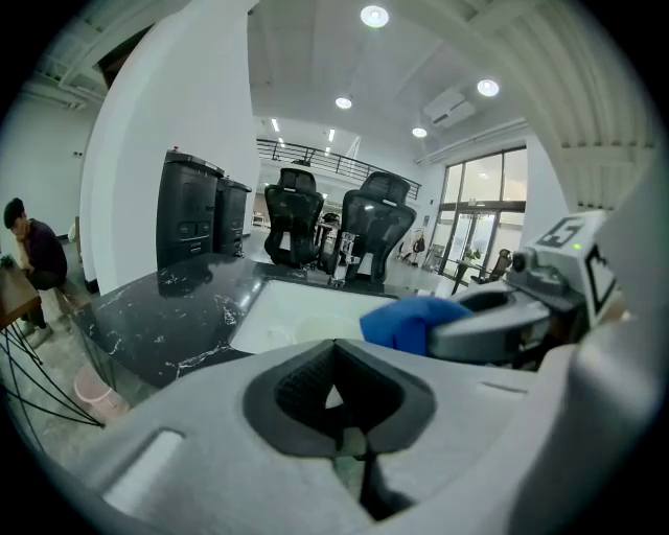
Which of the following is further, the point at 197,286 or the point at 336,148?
the point at 336,148

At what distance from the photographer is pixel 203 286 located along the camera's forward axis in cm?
28.2

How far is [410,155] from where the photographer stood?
4975 mm

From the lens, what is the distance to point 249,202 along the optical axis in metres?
3.483

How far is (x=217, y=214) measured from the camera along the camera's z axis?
135.0 centimetres

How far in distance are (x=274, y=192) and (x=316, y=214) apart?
1.227 ft

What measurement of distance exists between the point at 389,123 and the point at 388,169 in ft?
5.540

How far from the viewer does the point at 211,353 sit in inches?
5.87

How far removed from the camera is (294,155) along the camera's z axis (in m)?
4.940

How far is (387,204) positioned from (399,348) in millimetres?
932

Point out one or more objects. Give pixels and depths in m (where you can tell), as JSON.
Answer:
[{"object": "cloth", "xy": [412, 323], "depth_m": 0.109}, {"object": "cream mug", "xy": [310, 338]}]

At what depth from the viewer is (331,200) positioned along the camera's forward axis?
17.968 ft

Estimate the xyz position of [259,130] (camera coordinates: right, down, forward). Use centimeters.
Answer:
(-271.0, -489.8, 433.9)

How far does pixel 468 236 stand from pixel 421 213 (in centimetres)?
200.2

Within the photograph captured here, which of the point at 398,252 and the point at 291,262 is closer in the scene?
the point at 291,262

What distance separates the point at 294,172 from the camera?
1061 mm

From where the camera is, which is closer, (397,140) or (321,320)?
(321,320)

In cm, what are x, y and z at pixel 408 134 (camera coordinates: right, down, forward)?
(267.2, -478.5, 445.9)
